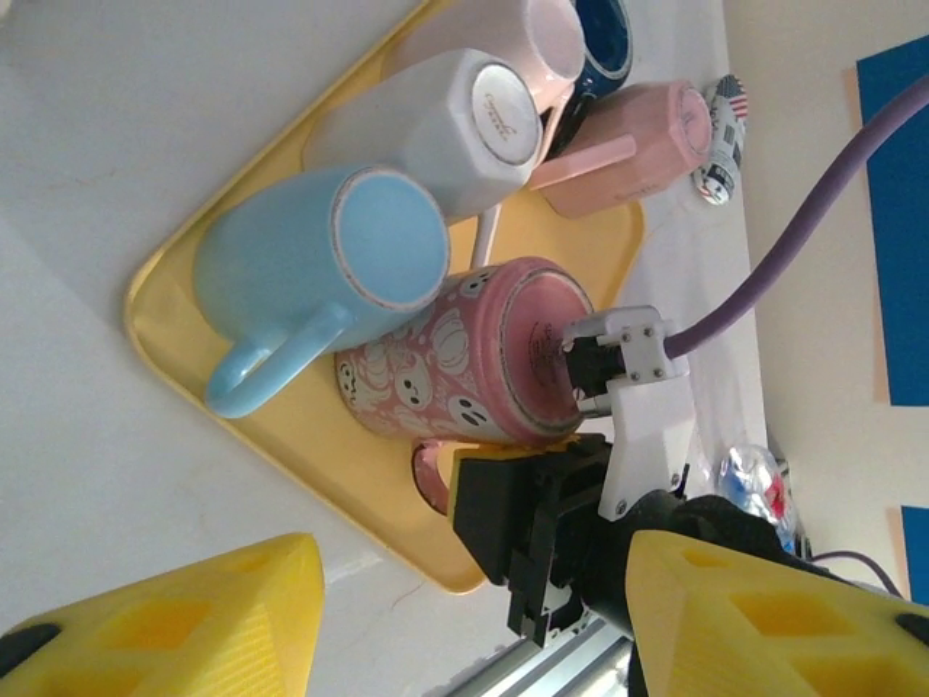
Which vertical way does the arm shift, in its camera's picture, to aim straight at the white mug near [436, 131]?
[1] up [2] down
1
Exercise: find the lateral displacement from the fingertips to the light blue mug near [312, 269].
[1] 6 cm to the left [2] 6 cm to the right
1
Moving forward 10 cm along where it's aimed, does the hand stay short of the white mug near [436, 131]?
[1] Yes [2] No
1
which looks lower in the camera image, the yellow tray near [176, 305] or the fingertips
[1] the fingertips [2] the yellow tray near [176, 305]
1
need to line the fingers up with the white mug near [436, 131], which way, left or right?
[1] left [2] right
1
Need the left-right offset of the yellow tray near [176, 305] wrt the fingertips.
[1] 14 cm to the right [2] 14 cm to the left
2
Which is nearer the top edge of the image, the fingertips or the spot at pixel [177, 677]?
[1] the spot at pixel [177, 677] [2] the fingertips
2
